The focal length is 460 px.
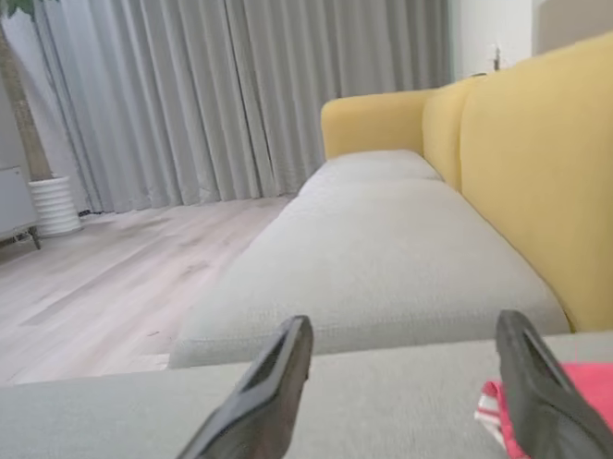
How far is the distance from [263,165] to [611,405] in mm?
3790

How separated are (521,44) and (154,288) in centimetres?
175.2

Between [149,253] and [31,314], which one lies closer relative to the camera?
[31,314]

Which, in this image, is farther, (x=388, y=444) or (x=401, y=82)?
(x=401, y=82)

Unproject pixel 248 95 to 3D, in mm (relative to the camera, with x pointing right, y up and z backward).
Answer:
(-421, 1010, -3801)

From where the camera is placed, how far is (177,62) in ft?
12.509

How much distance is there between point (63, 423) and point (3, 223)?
2.806m

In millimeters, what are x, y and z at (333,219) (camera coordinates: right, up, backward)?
(60, 22, -1033)

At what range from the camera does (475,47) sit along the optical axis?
8.563 ft

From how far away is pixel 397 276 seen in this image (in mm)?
662

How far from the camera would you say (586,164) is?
54.9cm

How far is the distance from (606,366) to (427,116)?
2367 millimetres

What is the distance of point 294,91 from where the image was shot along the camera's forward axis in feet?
12.292

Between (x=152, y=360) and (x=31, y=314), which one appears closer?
(x=152, y=360)

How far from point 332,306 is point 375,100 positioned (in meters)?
2.437

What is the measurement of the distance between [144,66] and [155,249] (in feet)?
5.993

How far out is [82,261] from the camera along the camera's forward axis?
261.4 centimetres

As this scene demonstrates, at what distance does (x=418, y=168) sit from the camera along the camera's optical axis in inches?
74.51

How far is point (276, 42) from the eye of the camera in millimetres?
3681

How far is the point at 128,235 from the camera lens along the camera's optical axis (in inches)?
122.04

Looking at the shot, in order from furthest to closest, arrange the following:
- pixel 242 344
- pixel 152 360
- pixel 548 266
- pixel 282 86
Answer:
pixel 282 86 > pixel 152 360 > pixel 548 266 > pixel 242 344

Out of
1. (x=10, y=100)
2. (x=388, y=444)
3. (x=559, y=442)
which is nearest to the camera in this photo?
(x=559, y=442)

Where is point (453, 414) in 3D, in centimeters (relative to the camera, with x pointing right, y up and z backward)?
(10.4, -13.2, -30.2)
